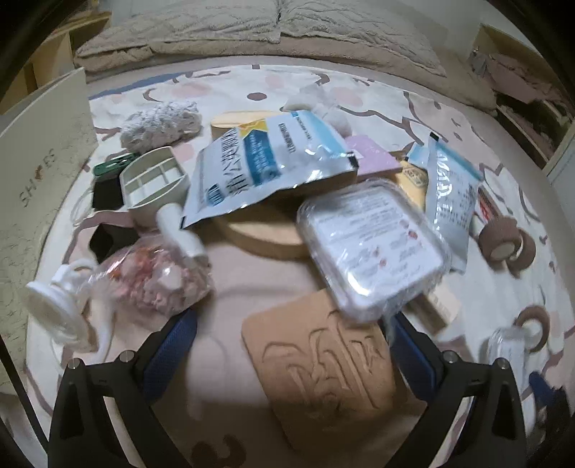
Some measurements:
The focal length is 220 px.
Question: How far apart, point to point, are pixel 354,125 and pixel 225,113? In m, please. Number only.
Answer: 0.140

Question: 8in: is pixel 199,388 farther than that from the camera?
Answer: nope

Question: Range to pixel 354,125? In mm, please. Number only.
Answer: 214

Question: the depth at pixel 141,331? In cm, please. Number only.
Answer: 9.2

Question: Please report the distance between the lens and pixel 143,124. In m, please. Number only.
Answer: 0.141

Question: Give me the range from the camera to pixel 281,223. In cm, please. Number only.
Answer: 12.1

